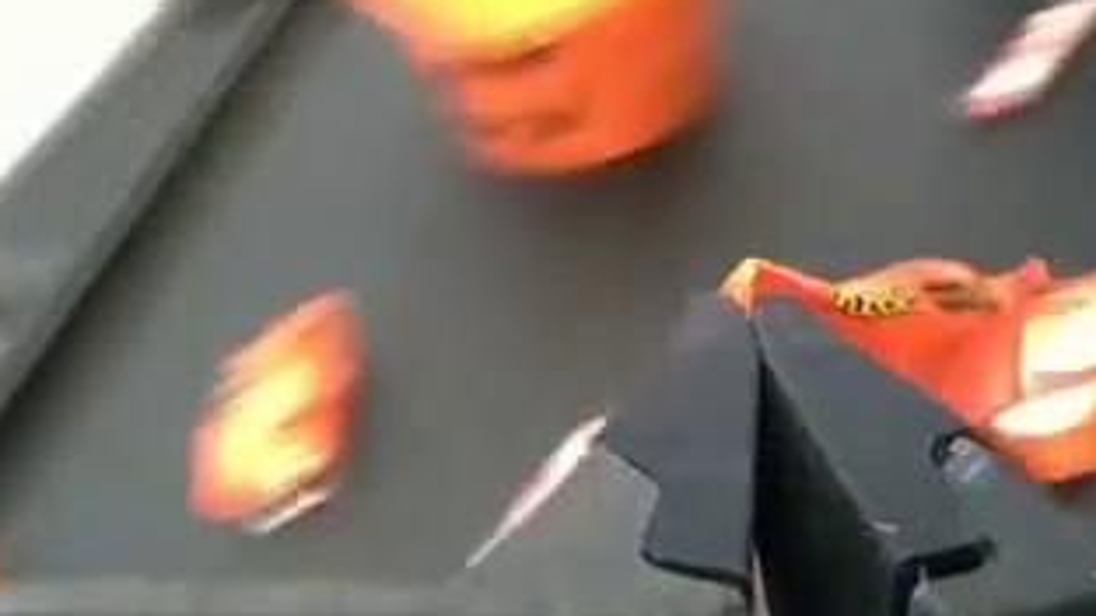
Estimate the orange-red candy packet seen at x=278, y=411's real width, not how big it looks in the image.
Answer: 44 mm
What's the z-distance of the orange-red candy packet seen at x=278, y=411 from the camera?
Answer: 368 mm
The length of the orange-red candy packet seen at x=278, y=411 is what?
Answer: 72 mm
